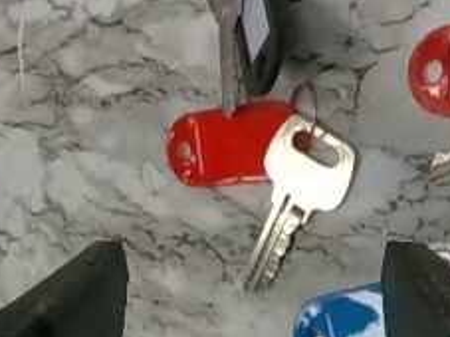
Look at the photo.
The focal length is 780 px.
**Sweeping your gaze up the frame from its lower edge, which would you notice first, the blue-tagged key at [339, 334] or the red-tagged key at [240, 147]?**
the blue-tagged key

**In this photo, which way should my eyes move to go from the blue-tagged key at [339, 334] to the black tag at [262, 20], right or left?**
left

**When the wrist drifts right in the image from above the red-tagged key at [240, 147], is it going toward or away from the blue-tagged key at [339, 334]?**
toward

**In standard image coordinates, where y grows downward, which of the black tag at [262, 20] or the blue-tagged key at [339, 334] has the larger y value?**
the blue-tagged key

